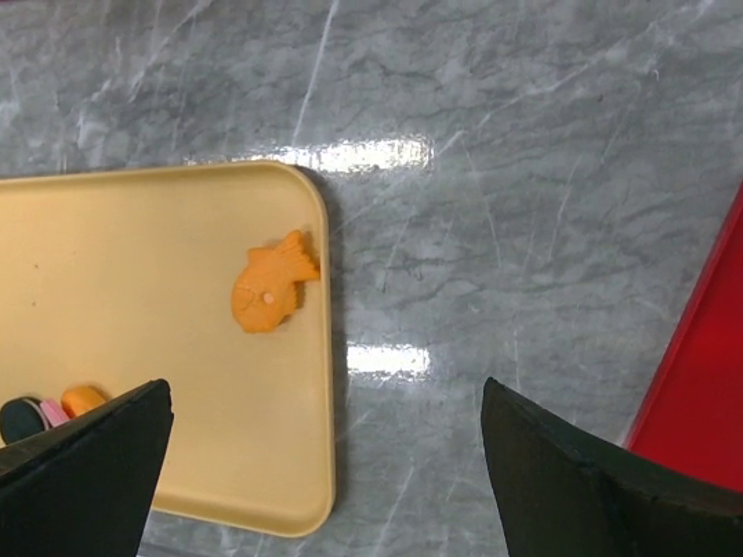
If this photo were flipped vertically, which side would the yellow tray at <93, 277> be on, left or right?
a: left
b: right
a

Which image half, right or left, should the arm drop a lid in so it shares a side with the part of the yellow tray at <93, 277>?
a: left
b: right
a

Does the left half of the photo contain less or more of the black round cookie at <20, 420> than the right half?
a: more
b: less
a

